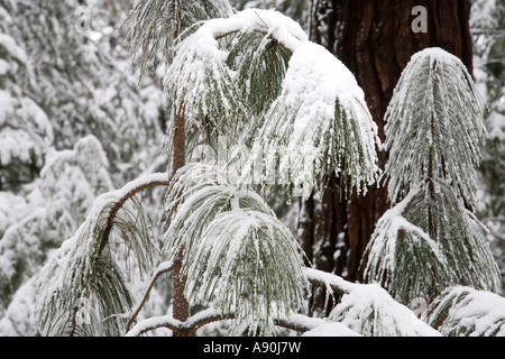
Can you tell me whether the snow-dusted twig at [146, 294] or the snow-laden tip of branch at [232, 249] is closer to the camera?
That would be the snow-laden tip of branch.

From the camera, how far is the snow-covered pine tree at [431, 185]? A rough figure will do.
It's roughly 218 centimeters from the lens.

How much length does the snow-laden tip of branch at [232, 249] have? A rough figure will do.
I make the snow-laden tip of branch at [232, 249] about 33 centimeters.

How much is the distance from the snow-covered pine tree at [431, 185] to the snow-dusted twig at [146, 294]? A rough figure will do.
I get 76 centimeters.

